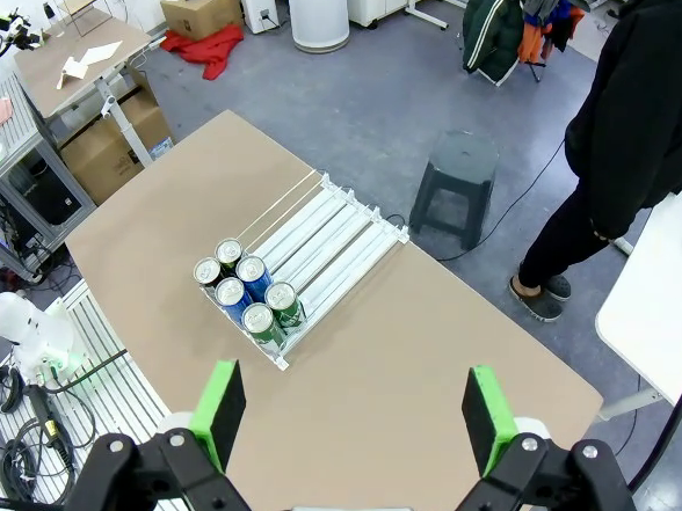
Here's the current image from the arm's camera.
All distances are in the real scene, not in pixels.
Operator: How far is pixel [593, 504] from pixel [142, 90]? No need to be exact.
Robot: 2.4 m.
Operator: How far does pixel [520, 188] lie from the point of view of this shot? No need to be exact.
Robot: 2.0 m.
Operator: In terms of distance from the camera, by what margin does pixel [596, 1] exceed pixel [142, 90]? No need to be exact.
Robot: 0.9 m.
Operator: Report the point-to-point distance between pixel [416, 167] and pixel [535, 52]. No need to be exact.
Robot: 1.0 m.
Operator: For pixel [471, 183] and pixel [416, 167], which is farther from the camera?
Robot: Pixel [416, 167].
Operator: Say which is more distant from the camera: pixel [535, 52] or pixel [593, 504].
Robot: Pixel [535, 52].
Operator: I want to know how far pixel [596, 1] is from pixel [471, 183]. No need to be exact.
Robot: 3.2 m.
